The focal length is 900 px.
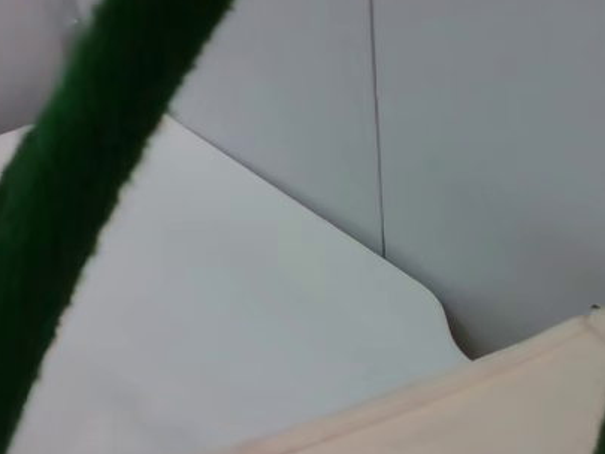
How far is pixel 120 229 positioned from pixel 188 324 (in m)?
0.12

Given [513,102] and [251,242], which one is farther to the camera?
[251,242]

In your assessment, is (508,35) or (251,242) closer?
(508,35)

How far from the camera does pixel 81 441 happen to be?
43.0cm

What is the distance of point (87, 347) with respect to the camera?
1.602ft

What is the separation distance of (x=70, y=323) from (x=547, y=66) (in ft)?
0.95

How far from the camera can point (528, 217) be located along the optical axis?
1.383ft

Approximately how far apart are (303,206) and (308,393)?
0.17 meters

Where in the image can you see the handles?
(72,229)

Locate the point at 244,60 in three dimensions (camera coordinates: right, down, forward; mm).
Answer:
(-37, -107, 583)

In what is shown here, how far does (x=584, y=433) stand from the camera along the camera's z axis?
38.8cm

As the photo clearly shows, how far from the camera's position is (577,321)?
0.42 m

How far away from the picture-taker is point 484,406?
41.5 centimetres

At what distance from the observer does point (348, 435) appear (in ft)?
1.35

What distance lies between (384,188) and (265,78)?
0.12m

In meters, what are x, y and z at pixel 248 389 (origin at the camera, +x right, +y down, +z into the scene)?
(-0.027, 0.080, 0.447)

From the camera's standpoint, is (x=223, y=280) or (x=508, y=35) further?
(x=223, y=280)

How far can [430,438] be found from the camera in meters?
0.40
